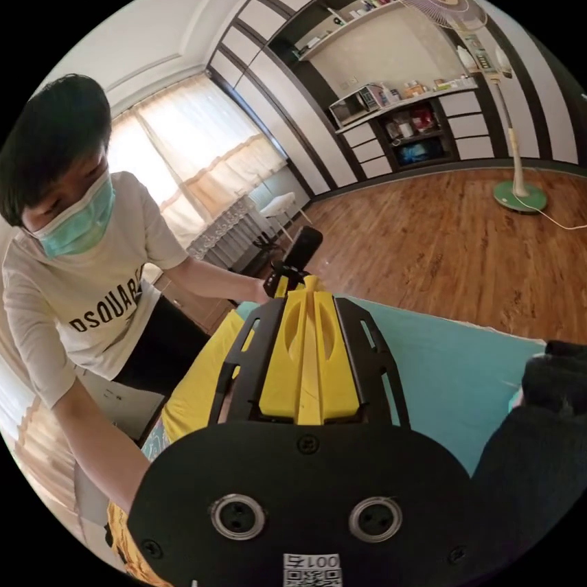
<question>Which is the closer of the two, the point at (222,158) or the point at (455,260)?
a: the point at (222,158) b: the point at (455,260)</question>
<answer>b</answer>
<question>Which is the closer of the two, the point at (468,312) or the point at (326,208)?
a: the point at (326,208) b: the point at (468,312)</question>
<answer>b</answer>
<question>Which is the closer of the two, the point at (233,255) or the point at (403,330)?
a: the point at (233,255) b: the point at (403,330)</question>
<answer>b</answer>
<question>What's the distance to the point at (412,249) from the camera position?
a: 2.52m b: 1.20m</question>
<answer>b</answer>
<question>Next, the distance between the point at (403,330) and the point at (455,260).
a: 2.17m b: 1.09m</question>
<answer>b</answer>
